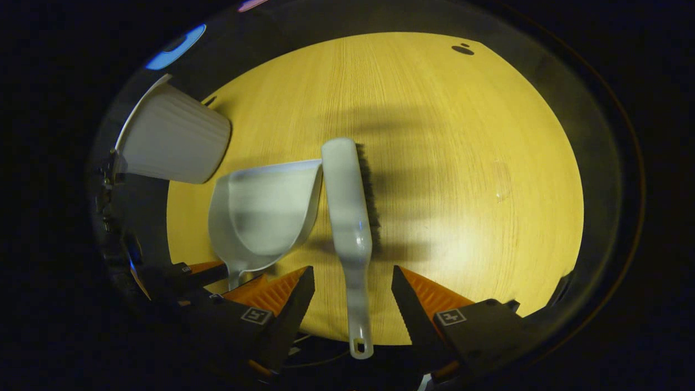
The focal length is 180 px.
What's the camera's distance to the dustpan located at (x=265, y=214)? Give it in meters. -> 0.245 meters
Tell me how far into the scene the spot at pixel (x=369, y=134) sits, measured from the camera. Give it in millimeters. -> 217 millimeters
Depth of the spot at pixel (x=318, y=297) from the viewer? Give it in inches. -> 8.0 inches
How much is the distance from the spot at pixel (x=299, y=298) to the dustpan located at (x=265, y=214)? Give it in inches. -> 7.0 inches
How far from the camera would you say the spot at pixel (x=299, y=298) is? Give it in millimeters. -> 99 millimeters
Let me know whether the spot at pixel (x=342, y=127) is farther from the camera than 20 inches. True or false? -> false
